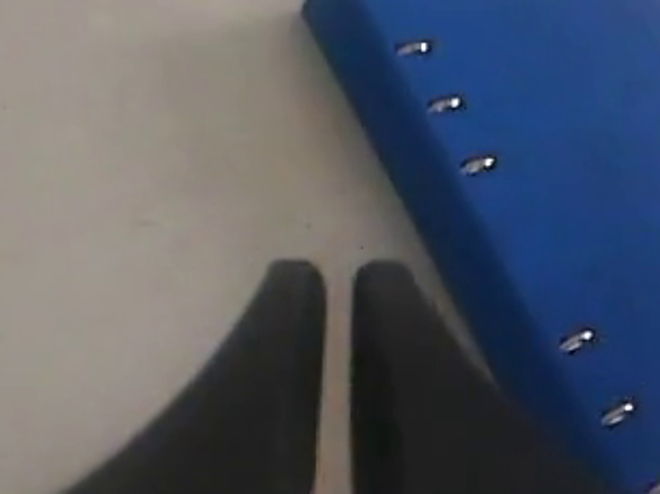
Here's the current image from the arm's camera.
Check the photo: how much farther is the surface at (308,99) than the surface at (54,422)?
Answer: 6.1 cm
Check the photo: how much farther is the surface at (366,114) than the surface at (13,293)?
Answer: 5.0 cm
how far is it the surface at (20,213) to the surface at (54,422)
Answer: 5.0 cm
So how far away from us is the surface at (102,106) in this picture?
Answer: 27.6 cm
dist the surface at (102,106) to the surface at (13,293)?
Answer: 5.6 cm
